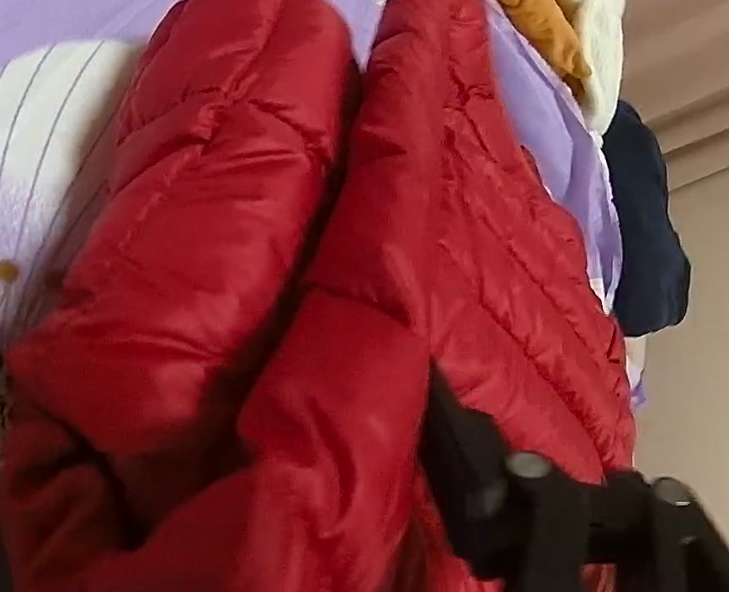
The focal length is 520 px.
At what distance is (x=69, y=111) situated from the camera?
10.7 cm

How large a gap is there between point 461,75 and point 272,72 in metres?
0.107

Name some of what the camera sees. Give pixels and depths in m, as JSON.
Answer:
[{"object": "jacket", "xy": [279, 272], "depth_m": 0.098}]

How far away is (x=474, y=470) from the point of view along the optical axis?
84 millimetres

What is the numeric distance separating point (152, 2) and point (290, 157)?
0.291 feet

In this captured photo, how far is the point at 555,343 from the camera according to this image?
0.576 ft

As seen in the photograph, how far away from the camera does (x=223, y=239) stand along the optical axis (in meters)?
0.092

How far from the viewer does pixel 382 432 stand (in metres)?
0.083

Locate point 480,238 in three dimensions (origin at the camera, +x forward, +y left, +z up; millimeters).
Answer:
(162, -37, 17)

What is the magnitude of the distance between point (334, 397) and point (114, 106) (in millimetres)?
97

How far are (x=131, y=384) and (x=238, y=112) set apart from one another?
0.208ft

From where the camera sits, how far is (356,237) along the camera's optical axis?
10.2 centimetres

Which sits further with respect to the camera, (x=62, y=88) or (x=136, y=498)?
(x=62, y=88)

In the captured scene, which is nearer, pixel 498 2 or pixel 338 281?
pixel 338 281

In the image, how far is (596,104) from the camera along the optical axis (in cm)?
50.4

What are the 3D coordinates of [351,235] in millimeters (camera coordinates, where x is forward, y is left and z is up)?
(102, 3, 12)

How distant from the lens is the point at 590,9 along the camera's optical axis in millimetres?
465

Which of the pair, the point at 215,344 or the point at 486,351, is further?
the point at 486,351
